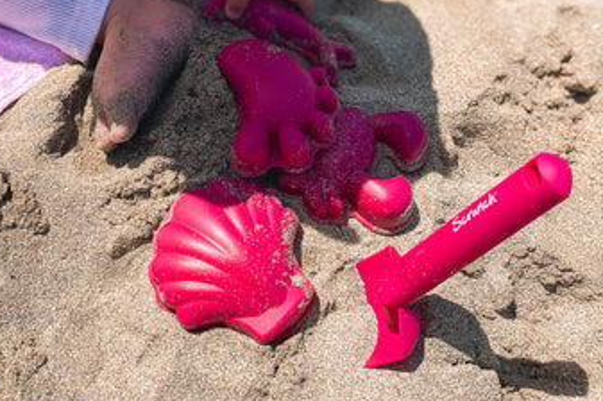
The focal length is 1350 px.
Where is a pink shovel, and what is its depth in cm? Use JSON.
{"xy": [455, 251], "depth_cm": 80.5}
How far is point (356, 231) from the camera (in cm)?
91.8
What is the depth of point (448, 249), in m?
0.808
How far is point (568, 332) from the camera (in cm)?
87.7
